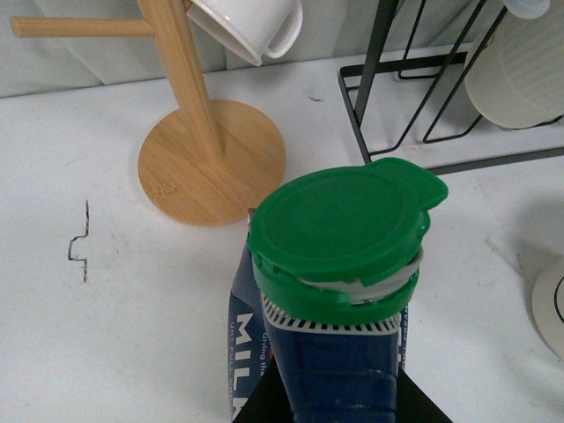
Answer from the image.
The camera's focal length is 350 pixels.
[INFO] sensor-to-surface at (149,80) distance: 35 cm
[INFO] green cap pixel: (338,230)
